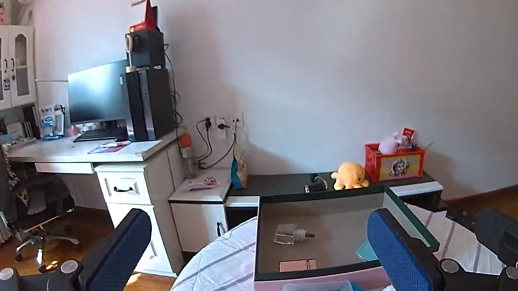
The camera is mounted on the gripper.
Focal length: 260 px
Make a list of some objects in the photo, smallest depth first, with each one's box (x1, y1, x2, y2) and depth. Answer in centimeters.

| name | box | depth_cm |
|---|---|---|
| black computer tower | [122, 68, 175, 141] | 124.8 |
| orange plush toy | [331, 161, 369, 190] | 126.4 |
| red box | [365, 143, 426, 181] | 130.3 |
| computer monitor | [68, 60, 129, 124] | 143.3 |

